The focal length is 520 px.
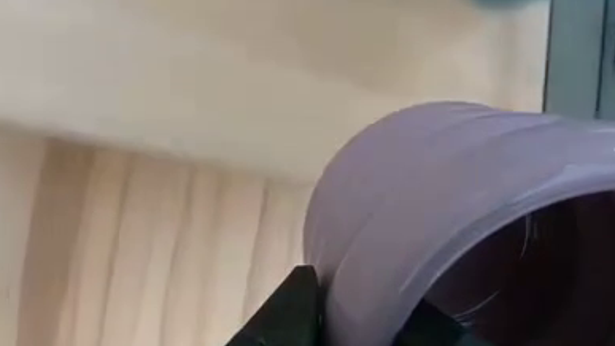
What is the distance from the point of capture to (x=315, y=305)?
0.084 meters

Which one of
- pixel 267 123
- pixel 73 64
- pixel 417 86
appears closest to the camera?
pixel 73 64

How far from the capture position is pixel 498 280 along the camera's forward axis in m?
0.143

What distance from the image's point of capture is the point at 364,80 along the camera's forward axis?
0.817 feet

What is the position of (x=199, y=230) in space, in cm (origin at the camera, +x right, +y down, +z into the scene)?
(-7.4, 4.0, 34.8)

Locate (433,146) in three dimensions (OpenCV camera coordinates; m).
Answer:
(0.023, -0.005, 0.094)

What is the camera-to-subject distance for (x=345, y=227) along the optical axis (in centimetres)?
9.8

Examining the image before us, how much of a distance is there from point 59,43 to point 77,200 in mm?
153

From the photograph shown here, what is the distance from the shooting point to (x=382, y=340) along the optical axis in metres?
0.076

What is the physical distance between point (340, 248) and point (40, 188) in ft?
0.876

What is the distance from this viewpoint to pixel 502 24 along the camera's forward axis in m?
0.297

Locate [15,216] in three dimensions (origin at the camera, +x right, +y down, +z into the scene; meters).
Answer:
(-0.172, 0.026, 0.296)

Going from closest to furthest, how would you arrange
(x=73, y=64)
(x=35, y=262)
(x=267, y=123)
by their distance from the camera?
(x=73, y=64) < (x=267, y=123) < (x=35, y=262)

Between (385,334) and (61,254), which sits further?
(61,254)

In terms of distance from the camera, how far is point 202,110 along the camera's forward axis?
20.8 centimetres

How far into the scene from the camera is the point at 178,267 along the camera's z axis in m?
0.339

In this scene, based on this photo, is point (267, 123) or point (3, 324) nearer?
point (267, 123)

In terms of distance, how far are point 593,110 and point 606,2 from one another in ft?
1.416

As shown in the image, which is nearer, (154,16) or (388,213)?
(388,213)

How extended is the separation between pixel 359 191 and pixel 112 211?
0.259 meters

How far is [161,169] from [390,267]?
28.4 centimetres

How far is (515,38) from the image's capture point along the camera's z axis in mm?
302

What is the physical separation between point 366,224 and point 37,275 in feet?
0.901
